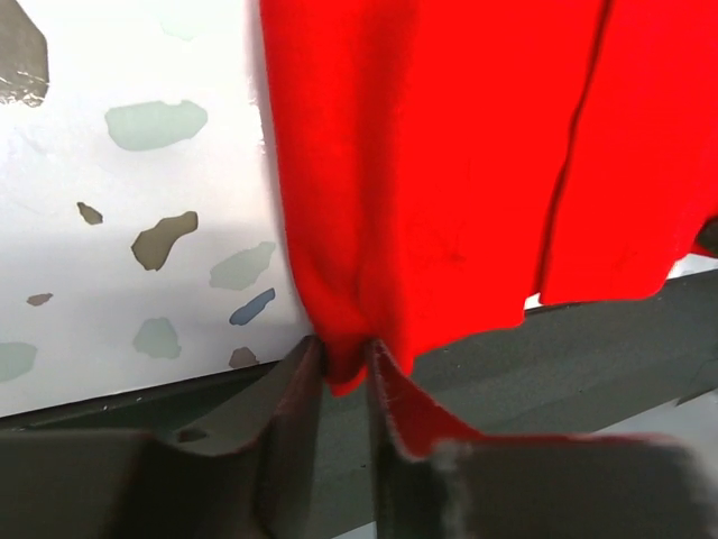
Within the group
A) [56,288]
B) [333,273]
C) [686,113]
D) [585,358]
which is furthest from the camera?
[585,358]

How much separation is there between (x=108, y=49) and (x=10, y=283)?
0.058 meters

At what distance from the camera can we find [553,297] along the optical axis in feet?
0.607

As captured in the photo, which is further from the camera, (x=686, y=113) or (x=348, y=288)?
(x=686, y=113)

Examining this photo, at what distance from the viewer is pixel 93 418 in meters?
0.125

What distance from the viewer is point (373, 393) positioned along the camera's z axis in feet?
0.309

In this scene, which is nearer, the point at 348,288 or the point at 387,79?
the point at 387,79

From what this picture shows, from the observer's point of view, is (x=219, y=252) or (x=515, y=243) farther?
(x=515, y=243)

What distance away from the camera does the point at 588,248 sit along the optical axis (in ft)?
0.578

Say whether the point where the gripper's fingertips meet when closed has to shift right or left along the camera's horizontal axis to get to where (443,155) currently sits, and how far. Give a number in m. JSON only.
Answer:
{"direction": "right", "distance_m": 0.031}

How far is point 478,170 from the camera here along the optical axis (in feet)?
0.458

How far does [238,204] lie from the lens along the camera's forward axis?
0.115 meters

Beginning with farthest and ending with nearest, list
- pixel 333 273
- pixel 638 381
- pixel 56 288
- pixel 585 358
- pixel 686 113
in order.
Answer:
pixel 638 381, pixel 585 358, pixel 686 113, pixel 333 273, pixel 56 288

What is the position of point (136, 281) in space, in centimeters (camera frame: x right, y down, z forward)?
(-6.0, 0.2, 11.3)

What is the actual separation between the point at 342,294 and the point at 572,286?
0.106 meters

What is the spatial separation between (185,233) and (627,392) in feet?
0.968

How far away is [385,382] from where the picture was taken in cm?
10.1

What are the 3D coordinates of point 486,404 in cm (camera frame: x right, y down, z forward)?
(5.9, 6.5, 21.5)

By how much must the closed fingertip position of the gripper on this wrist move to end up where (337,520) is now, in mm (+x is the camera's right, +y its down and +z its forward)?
(-5, 86, 46)

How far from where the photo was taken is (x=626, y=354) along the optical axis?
258 mm

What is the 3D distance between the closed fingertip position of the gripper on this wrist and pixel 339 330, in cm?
0.9

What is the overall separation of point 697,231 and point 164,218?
0.766 feet

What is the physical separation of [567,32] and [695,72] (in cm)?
6.2

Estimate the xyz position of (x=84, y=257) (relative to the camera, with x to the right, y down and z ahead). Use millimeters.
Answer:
(-68, -4, 105)

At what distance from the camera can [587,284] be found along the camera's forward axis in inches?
7.33

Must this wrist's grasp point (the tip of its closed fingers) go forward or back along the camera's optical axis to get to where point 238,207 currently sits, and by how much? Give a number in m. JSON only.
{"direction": "back", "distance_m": 0.033}

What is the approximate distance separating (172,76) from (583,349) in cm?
22.7
